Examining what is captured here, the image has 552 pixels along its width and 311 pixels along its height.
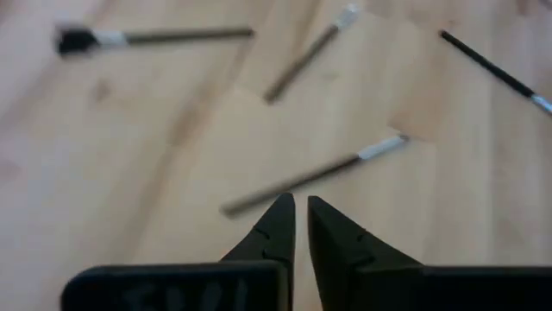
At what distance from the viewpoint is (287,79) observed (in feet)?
0.754

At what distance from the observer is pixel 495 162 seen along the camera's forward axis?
230 mm

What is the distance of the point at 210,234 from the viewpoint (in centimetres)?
16.8

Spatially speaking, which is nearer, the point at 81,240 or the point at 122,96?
the point at 81,240

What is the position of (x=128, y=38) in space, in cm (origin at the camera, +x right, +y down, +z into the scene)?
(-11.7, -9.3, 21.4)

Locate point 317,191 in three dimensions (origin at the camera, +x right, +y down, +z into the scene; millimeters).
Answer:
(28, 23, 197)

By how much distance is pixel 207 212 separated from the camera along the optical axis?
0.566 ft

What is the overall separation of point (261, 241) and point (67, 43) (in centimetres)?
22.9

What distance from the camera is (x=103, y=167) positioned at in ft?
0.560

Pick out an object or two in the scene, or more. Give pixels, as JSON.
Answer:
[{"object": "brush", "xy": [311, 176]}]

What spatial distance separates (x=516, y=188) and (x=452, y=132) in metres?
0.065

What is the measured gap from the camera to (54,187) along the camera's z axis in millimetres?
161

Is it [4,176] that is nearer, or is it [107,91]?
[4,176]

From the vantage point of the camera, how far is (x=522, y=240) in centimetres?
20.4

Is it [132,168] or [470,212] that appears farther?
[470,212]

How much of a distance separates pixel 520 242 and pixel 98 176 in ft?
0.966

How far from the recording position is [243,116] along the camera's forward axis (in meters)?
0.204

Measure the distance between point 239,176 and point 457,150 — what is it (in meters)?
0.181
